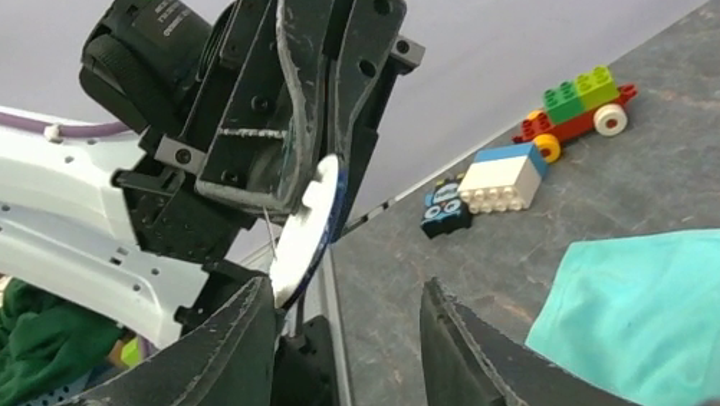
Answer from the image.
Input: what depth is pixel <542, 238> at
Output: 52.9 centimetres.
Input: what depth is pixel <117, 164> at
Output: 36.8 centimetres.
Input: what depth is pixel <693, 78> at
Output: 57.1 centimetres.
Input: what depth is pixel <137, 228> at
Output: 37.2 centimetres.
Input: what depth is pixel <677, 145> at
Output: 51.8 centimetres.
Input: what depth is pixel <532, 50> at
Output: 72.4 centimetres.
